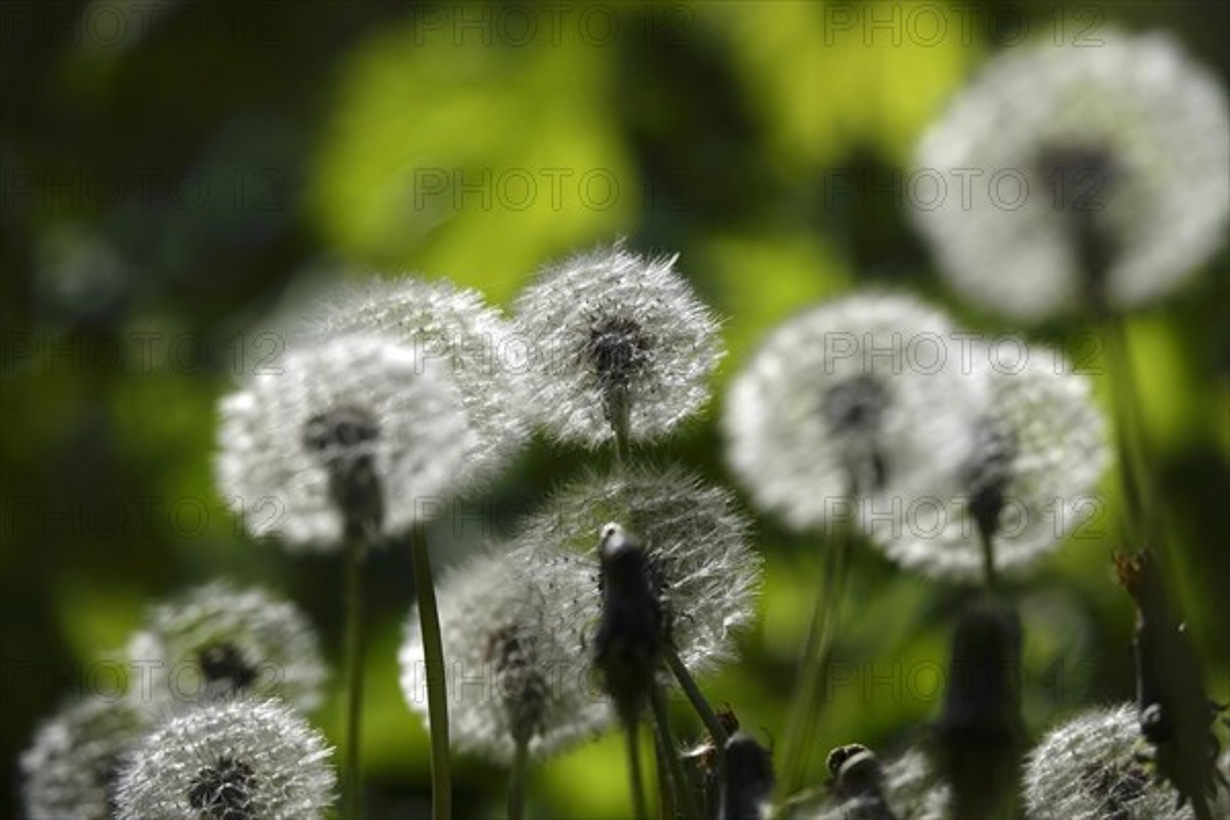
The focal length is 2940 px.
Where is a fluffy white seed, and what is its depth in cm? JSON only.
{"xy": [324, 392], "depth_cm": 50.7}
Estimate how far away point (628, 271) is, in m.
0.56
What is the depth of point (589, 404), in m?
0.53
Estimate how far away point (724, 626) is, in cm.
49.7
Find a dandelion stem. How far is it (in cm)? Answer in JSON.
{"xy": [814, 665], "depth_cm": 46.3}
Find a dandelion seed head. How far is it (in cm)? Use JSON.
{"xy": [849, 408], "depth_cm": 55.1}
